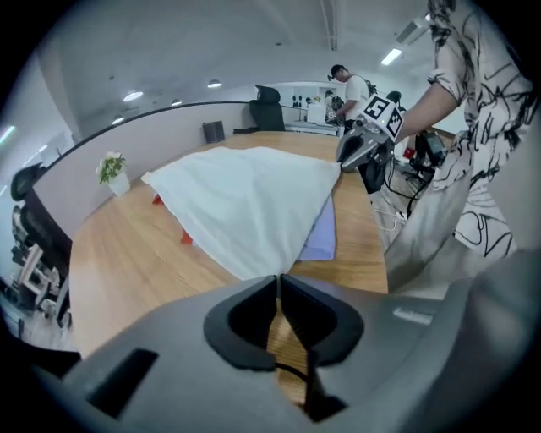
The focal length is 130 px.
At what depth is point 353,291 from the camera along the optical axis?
0.211ft

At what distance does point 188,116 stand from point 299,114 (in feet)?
9.130

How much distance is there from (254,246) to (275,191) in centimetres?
9.3

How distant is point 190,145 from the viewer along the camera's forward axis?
0.595 m

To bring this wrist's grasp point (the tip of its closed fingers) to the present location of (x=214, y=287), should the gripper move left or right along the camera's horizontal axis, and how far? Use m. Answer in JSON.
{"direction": "left", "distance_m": 0.067}

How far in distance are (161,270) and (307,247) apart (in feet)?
0.577

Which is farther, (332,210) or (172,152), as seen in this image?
(172,152)

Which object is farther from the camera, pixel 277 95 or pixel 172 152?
pixel 277 95

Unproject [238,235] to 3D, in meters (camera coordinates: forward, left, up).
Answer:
(0.141, 0.041, -0.025)

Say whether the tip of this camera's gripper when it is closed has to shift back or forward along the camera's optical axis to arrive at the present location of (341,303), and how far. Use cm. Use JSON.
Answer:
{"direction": "back", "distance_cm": 5.4}

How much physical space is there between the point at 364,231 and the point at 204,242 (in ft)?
0.679

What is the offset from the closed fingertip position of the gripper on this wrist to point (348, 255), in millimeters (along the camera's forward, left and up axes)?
(20, -76, 5)

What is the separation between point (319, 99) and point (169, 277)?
2343 millimetres

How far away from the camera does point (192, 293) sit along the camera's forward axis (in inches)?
4.02

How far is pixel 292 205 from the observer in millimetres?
174

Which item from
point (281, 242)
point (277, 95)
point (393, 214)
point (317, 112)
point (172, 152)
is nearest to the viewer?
point (281, 242)

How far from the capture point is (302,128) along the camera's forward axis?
1.389 m

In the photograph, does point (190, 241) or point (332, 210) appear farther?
point (332, 210)

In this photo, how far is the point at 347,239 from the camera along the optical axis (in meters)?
0.146

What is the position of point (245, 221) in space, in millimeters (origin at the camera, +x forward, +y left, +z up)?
(154, 36, -9)

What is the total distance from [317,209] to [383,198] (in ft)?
6.716

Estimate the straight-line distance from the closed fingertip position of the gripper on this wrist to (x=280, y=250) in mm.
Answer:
25

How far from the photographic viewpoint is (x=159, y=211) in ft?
0.645

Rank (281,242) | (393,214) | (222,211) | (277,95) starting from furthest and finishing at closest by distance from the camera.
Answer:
(393,214) > (277,95) > (222,211) > (281,242)

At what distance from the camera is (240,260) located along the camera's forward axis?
0.132 m

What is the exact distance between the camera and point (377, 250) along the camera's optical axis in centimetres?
13.1

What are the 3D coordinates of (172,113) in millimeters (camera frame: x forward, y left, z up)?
(429, 504, 494)
